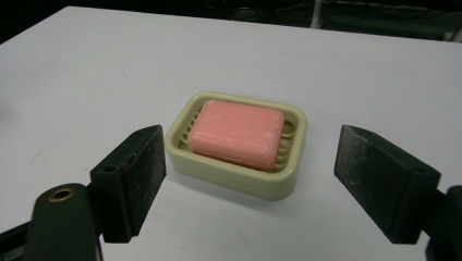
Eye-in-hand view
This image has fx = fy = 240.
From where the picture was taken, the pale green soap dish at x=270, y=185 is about 186 mm away.
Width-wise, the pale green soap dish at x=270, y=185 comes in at 120 mm.
